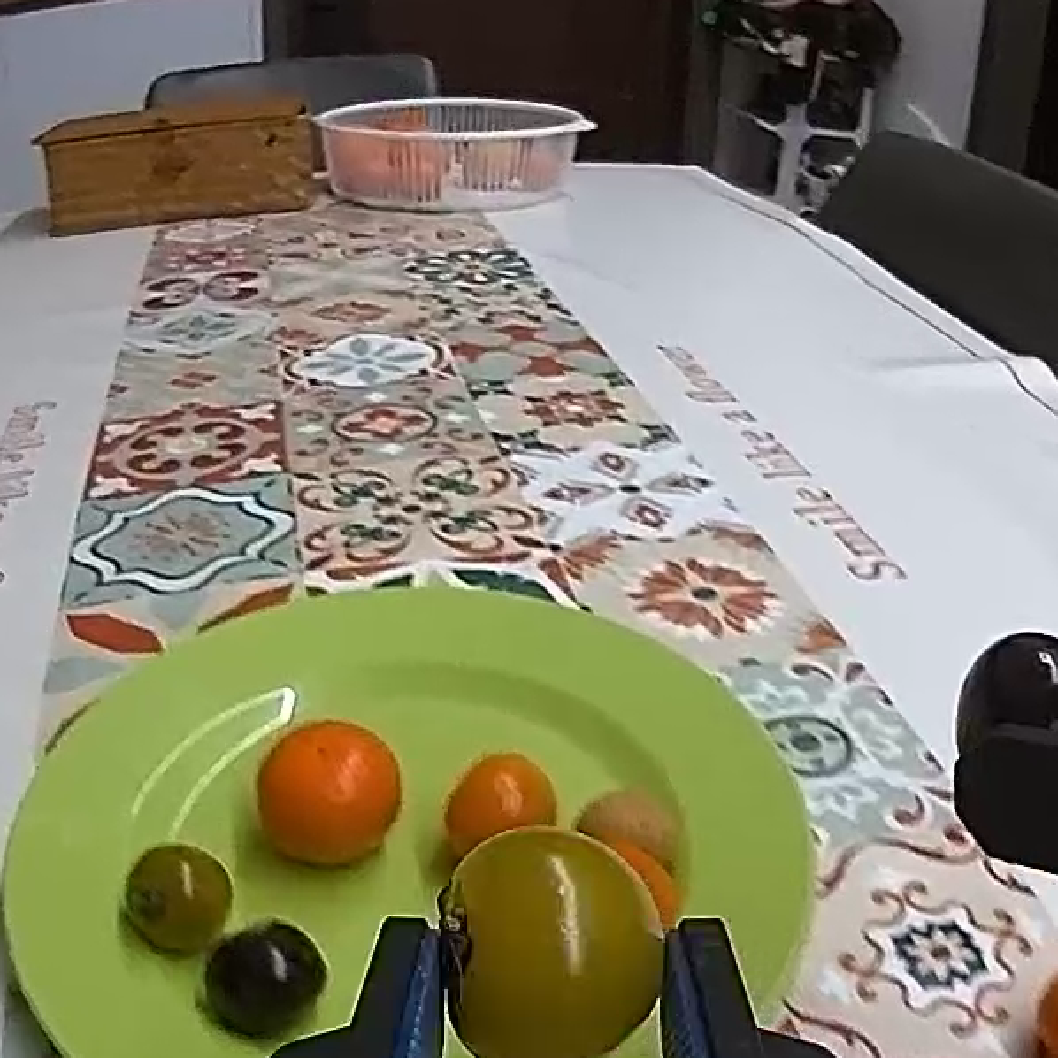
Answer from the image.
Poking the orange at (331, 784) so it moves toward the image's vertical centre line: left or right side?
left
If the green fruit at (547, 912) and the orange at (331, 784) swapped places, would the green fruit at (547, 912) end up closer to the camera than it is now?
no
